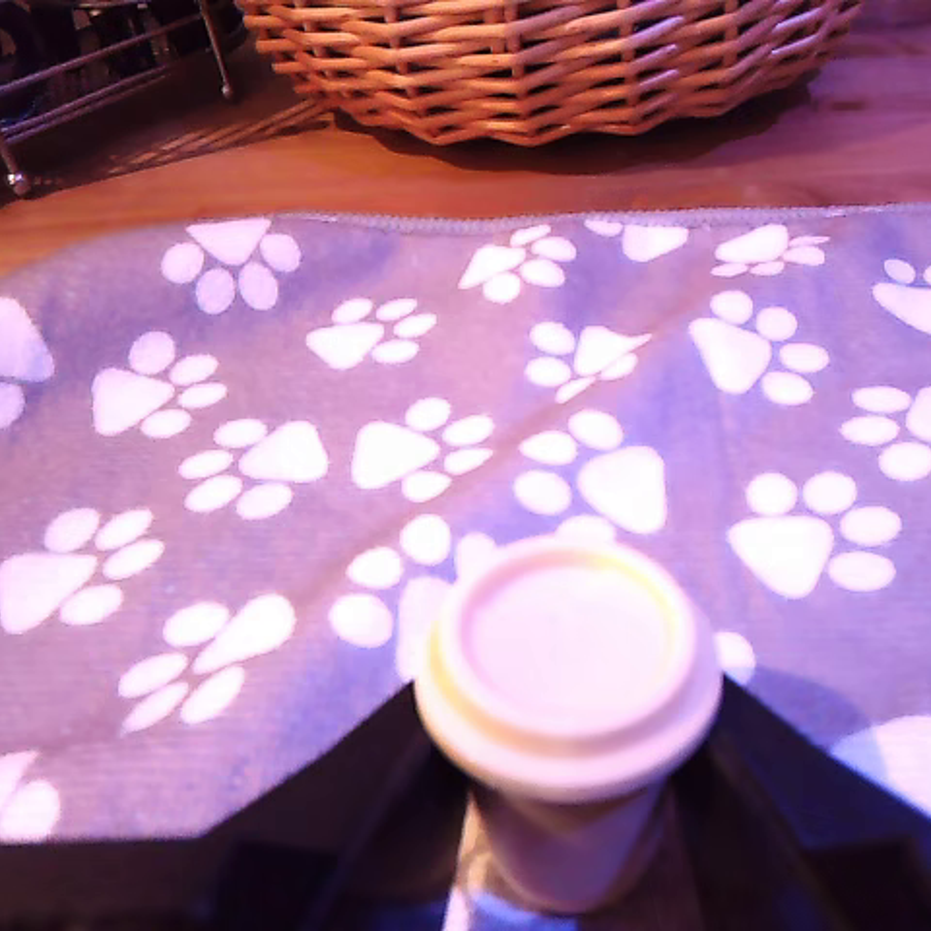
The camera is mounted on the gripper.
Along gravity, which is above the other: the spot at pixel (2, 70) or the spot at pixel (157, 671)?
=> The spot at pixel (2, 70)
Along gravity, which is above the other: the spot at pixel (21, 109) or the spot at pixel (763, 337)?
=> The spot at pixel (21, 109)
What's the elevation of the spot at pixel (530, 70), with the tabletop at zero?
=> 34 millimetres
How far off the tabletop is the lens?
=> 127 millimetres
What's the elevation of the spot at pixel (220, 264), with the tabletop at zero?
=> 15 millimetres
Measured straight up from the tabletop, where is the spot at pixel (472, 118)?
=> 19 millimetres
